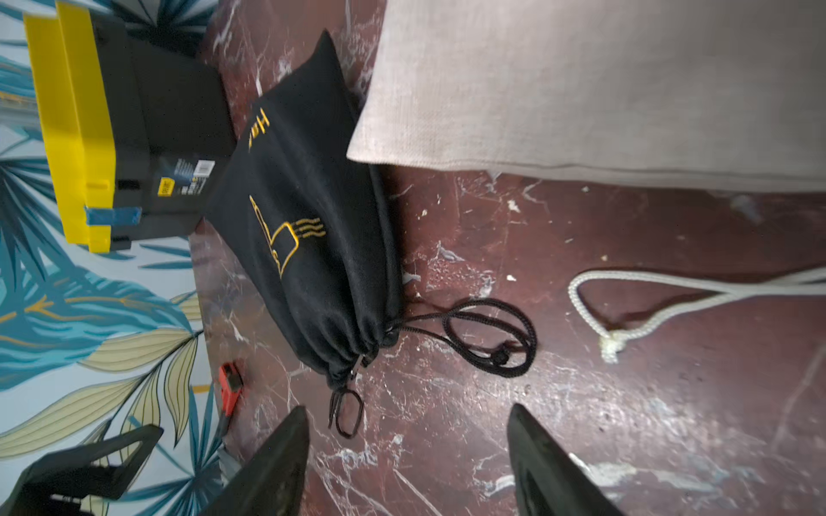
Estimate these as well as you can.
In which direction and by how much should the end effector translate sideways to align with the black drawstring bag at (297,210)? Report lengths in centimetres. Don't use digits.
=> Eight centimetres to the left
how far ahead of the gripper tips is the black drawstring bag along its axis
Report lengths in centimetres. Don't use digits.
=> Fourteen centimetres
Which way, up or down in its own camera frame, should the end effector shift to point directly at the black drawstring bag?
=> Up
